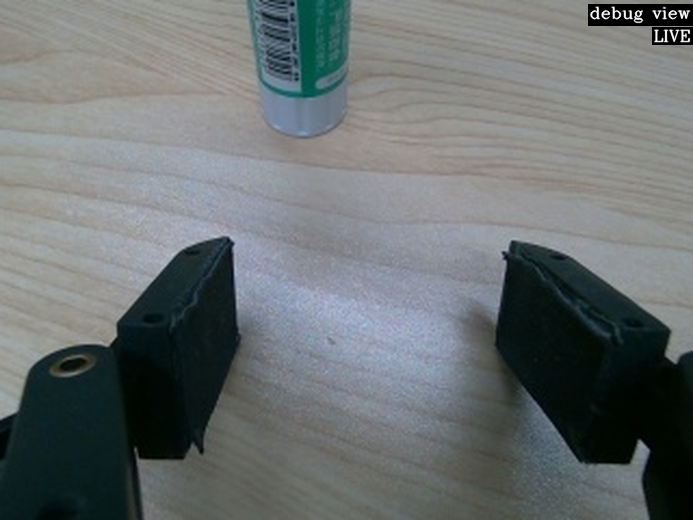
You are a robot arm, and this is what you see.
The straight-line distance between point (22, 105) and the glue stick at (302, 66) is 9.0 cm.
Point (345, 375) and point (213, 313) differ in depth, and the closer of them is point (213, 313).
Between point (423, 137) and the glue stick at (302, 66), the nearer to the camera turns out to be the glue stick at (302, 66).
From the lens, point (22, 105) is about 13.8 cm away.
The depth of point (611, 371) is 6.5 cm.
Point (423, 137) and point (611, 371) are 9.0 cm apart.
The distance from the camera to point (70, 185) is 12.5 cm.
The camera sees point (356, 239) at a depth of 12.0 cm.
